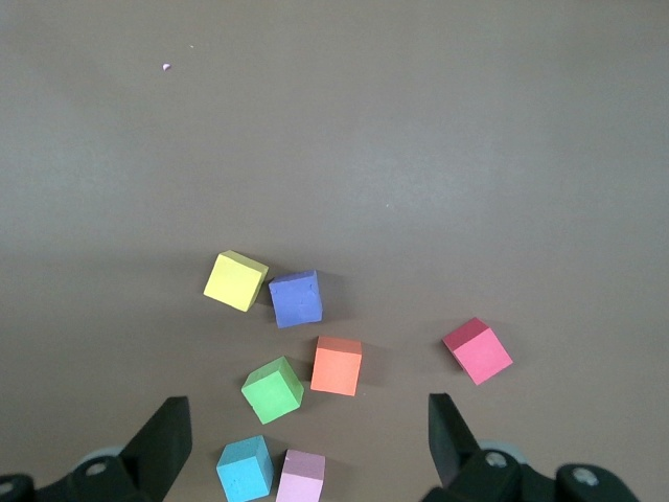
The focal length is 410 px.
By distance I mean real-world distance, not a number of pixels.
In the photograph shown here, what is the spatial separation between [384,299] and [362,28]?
38.2 centimetres

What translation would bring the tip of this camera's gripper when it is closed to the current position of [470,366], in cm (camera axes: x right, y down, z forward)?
(19.1, 9.3, 37.8)

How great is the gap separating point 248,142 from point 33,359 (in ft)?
1.526

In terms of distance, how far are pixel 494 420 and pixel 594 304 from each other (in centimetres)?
22.6

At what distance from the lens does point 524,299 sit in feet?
1.929

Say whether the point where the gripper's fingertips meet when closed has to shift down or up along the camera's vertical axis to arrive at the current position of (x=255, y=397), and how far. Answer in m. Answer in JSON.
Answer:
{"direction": "down", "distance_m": 0.138}

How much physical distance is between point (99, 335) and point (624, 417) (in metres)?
0.800

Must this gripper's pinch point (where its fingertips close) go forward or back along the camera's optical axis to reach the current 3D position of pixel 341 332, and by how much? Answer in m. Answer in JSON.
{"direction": "forward", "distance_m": 0.436}

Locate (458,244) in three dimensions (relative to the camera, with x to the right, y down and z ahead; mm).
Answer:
(175, -12, 583)

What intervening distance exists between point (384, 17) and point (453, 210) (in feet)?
0.934

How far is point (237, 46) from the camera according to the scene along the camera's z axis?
0.562 m

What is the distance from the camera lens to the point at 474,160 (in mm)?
570

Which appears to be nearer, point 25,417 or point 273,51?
point 273,51

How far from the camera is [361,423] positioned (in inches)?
24.10

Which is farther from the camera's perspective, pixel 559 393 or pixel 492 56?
pixel 559 393

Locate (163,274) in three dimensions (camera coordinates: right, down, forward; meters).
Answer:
(-0.256, 0.032, 0.596)

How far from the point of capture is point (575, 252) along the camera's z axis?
0.579 meters

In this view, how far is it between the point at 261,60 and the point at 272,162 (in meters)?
0.142

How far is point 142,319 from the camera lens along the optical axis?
1.978 feet

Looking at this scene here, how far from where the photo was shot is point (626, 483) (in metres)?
0.612

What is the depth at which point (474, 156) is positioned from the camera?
0.570 m

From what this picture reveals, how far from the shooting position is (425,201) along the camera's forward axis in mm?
577

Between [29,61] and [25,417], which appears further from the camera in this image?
[25,417]

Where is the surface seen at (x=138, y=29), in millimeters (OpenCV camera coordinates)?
(-279, -313, 562)

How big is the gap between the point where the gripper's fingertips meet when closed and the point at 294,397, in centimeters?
41.2
